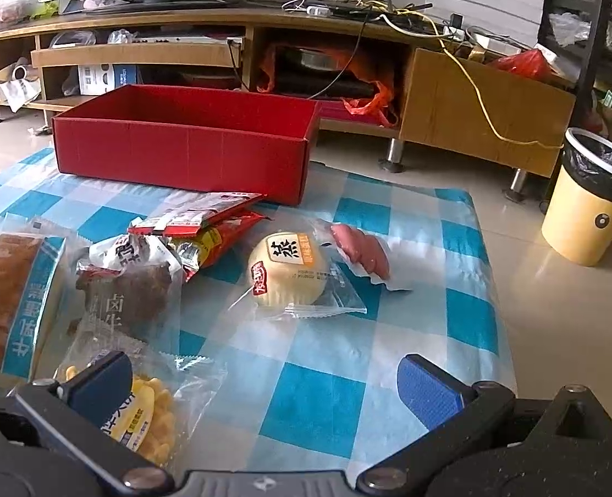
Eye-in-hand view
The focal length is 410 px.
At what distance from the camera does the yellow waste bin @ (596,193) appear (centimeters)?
Around 76.1 centimeters.

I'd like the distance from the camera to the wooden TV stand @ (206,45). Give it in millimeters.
884 millimeters from the camera.

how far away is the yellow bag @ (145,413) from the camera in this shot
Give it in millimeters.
About 188 millimeters from the camera.

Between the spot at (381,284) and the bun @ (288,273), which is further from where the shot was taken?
The spot at (381,284), it's more distant.

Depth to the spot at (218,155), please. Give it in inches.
The camera is 15.0 inches from the spot at (218,155).

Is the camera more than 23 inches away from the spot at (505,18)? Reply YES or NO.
YES

